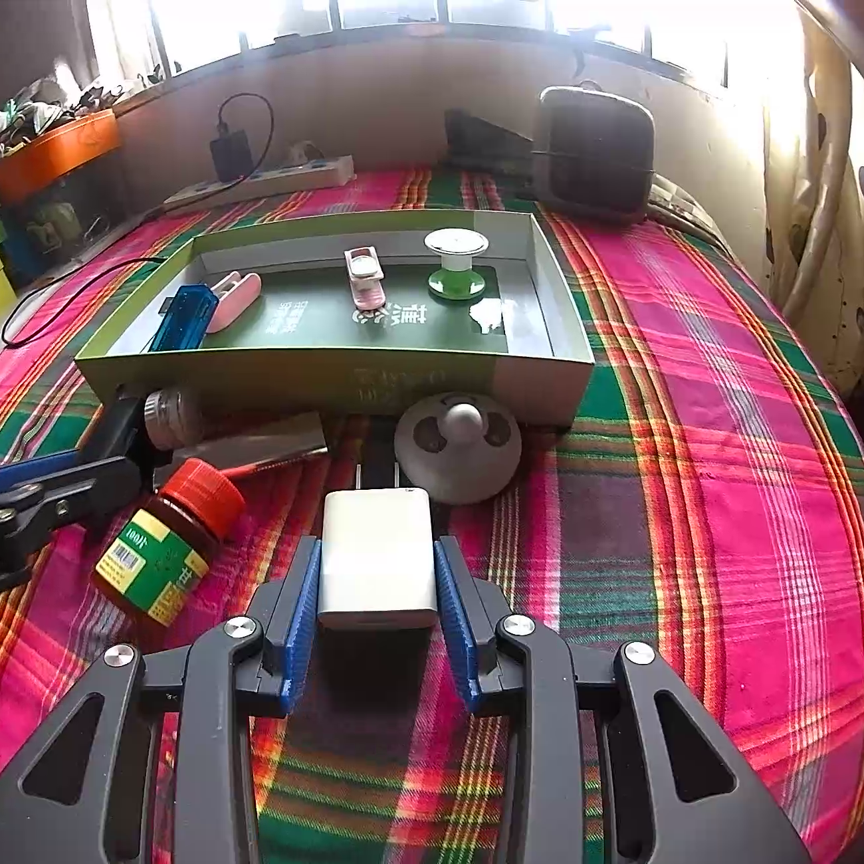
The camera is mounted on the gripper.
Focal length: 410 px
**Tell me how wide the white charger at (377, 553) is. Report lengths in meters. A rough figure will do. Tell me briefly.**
The white charger at (377, 553) is approximately 0.03 meters in width.

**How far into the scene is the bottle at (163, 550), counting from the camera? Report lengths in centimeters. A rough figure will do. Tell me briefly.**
In camera coordinates, the bottle at (163, 550) has a depth of 11 centimeters.

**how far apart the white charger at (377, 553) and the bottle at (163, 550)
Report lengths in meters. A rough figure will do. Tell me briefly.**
The straight-line distance between the white charger at (377, 553) and the bottle at (163, 550) is 0.06 meters.

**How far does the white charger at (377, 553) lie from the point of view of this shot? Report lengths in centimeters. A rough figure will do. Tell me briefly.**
The white charger at (377, 553) lies at roughly 11 centimeters from the camera.

